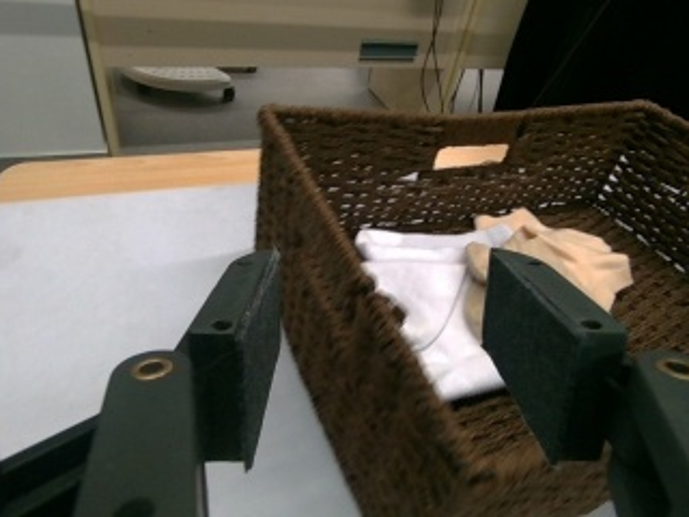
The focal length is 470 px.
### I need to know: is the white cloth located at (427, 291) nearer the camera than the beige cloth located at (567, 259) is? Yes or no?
yes

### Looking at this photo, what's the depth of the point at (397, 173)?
386 millimeters

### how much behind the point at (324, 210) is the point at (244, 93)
1763 millimeters

